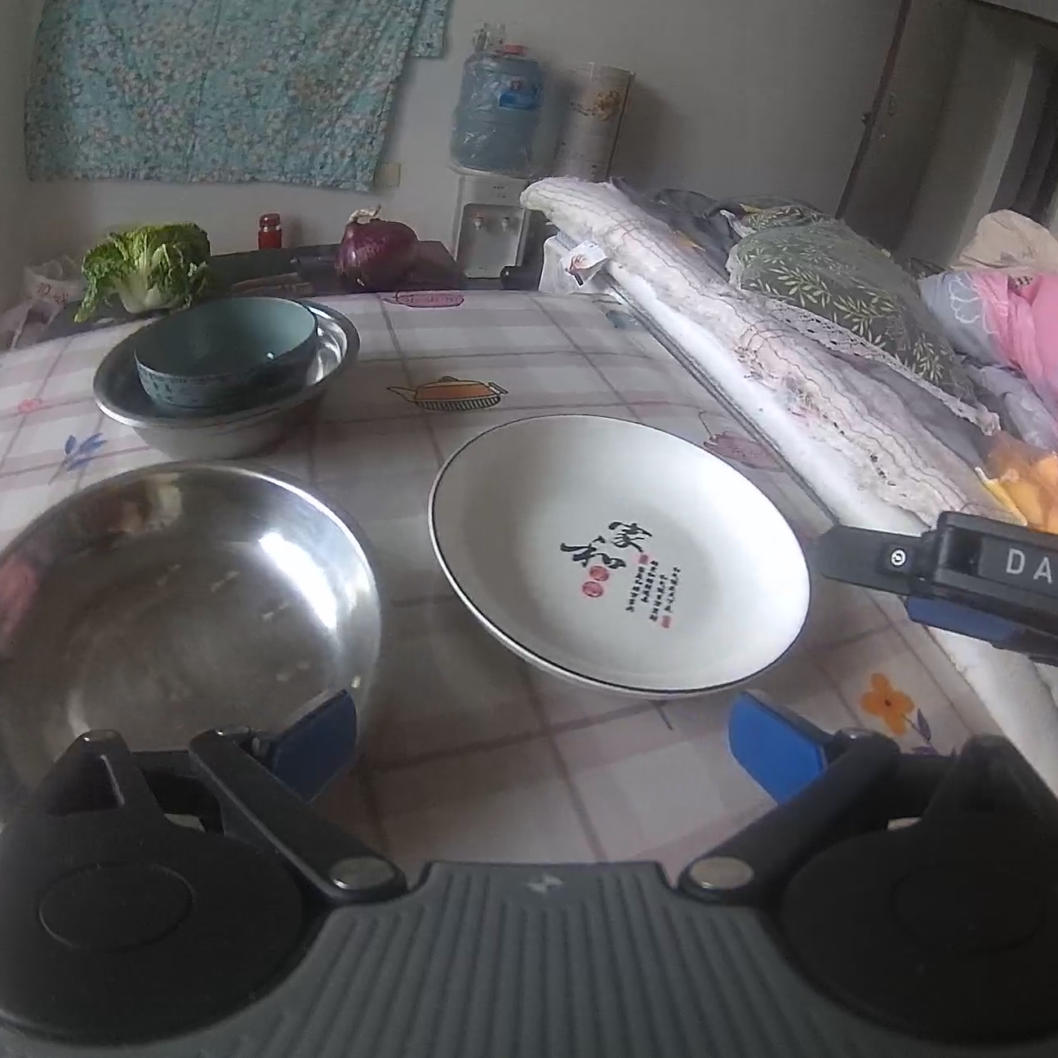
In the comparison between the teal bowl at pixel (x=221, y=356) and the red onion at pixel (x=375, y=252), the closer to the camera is the teal bowl.
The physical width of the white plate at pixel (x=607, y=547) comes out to 18.1 centimeters.
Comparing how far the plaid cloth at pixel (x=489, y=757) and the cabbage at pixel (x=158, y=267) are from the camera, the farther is the cabbage.
